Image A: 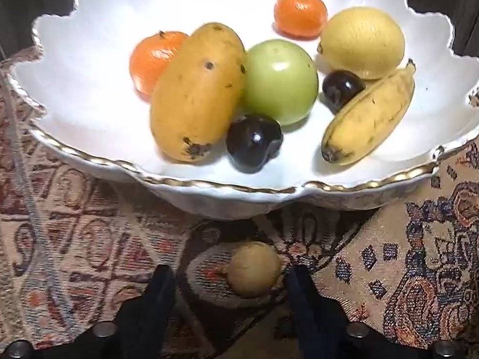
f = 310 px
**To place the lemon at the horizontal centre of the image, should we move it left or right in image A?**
Left.

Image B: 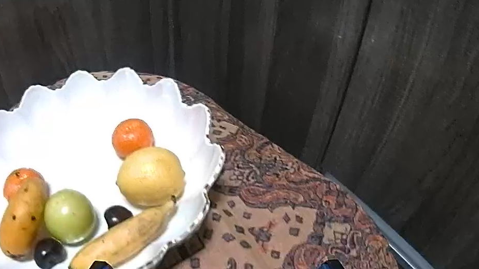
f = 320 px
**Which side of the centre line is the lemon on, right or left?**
Left.

